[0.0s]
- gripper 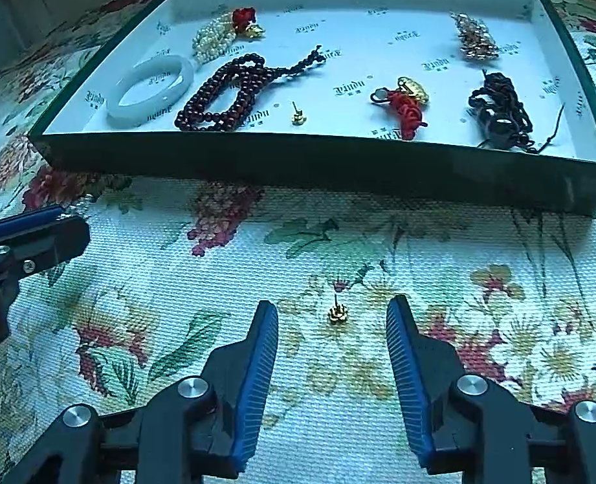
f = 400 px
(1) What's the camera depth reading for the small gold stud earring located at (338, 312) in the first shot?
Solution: The depth is 15.1cm.
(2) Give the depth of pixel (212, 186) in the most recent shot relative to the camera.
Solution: Around 20.1cm.
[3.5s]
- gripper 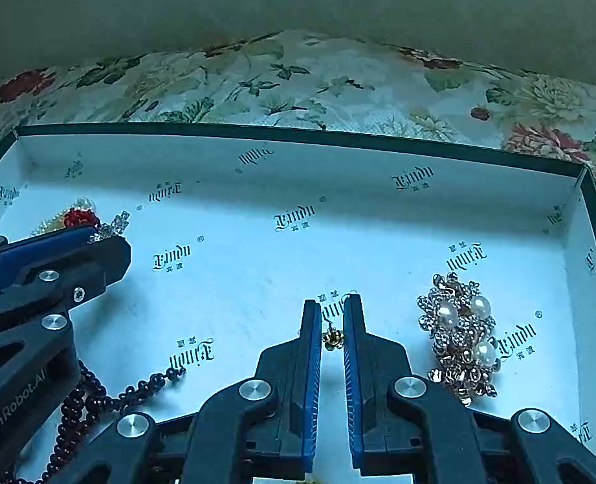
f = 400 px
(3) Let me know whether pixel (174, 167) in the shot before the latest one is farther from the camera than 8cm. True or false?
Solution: true
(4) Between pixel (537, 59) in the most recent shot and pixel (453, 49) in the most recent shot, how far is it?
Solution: Approximately 9.1cm.
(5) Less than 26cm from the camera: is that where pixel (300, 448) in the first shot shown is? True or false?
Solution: true
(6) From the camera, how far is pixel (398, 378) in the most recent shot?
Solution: Estimated at 8.4cm.
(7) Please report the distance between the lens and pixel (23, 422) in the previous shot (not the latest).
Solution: 14.6cm from the camera.
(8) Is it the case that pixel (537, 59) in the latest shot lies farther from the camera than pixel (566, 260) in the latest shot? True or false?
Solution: true
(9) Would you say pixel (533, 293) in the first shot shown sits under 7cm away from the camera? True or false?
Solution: false
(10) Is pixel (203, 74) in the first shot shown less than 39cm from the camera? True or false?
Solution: true
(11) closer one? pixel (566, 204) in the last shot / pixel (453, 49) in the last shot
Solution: Pixel (566, 204) in the last shot, I think.
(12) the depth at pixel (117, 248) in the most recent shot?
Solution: I'd say 14.7cm.
